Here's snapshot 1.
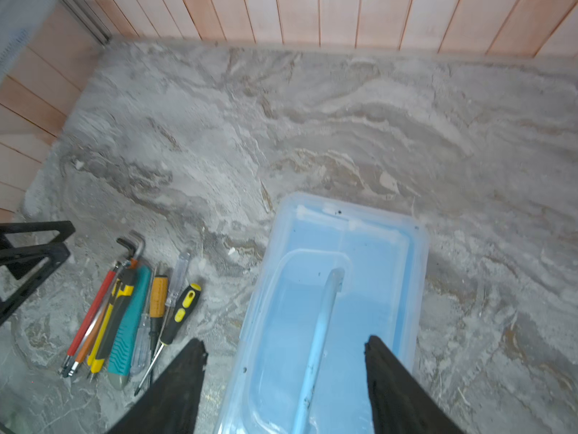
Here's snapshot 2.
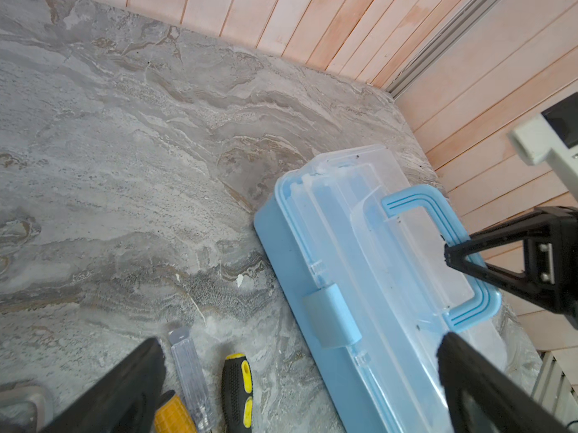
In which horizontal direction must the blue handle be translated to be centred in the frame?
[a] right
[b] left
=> [b]
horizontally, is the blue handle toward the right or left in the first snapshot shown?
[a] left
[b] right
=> [a]
